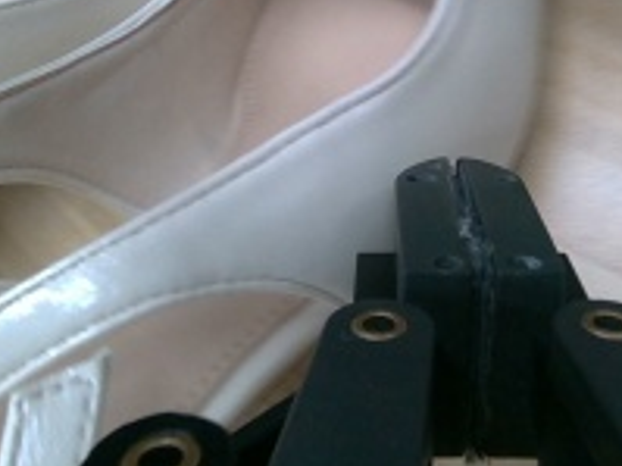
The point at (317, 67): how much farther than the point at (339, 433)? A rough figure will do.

Approximately 110 mm.

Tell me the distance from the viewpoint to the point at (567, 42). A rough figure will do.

Approximately 140 mm.

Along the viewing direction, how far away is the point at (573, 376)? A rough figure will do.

Approximately 65 mm.

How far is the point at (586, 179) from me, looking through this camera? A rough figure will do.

Approximately 130 mm.

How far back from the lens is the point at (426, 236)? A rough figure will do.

Approximately 84 mm.

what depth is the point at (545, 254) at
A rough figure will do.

Approximately 77 mm.

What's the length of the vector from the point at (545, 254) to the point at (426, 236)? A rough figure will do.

Approximately 15 mm.

